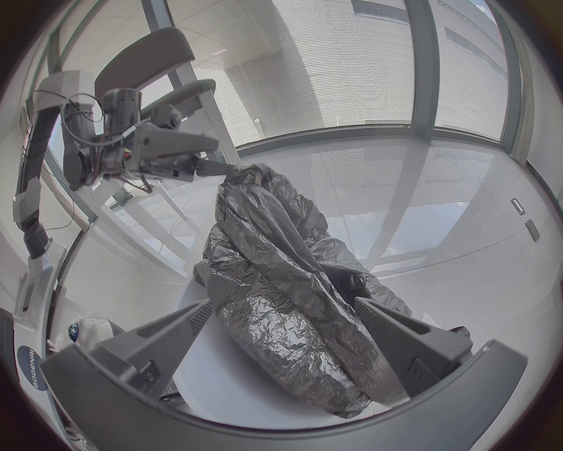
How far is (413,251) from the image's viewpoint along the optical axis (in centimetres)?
33.2

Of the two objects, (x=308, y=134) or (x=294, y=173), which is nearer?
(x=294, y=173)

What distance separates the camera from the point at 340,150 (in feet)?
2.50

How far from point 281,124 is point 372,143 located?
0.59 m

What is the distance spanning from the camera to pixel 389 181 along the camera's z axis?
524 millimetres

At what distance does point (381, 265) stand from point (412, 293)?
0.350 ft

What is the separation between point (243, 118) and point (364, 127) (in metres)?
0.78

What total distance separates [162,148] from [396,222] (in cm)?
56.7

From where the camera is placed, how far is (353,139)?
821 mm

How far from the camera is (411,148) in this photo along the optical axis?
25.65 inches

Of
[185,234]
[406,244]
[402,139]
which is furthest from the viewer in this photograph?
[402,139]

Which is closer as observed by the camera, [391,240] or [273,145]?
[391,240]

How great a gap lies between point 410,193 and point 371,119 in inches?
27.15

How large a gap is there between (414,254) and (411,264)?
36mm

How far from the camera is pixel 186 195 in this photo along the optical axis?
0.84 metres

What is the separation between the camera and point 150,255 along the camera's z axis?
327 millimetres

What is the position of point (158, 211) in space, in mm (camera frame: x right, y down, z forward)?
(-798, -92, 818)

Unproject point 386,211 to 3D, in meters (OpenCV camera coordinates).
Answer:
(0.347, -0.046, 0.440)

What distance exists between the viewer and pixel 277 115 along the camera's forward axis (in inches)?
32.76

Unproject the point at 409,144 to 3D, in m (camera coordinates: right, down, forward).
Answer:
(0.794, -0.504, 0.687)

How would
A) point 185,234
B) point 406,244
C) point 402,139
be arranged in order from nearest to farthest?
point 406,244 < point 185,234 < point 402,139

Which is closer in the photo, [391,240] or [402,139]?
[391,240]

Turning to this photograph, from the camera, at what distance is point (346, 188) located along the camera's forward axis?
55.6 cm
